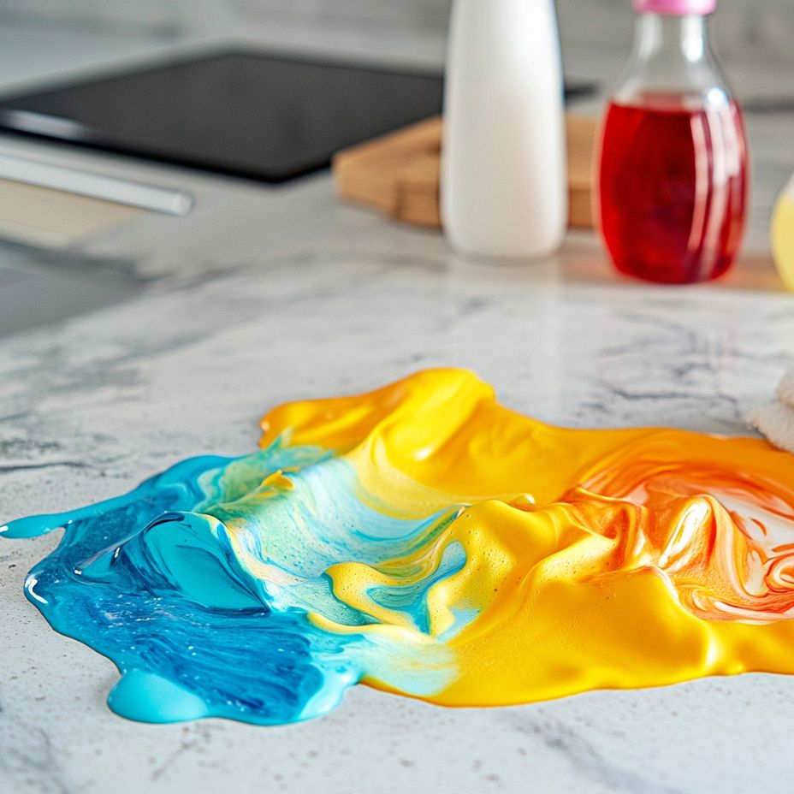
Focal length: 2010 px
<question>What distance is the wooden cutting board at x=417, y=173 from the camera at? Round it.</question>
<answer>Roughly 148 cm.</answer>
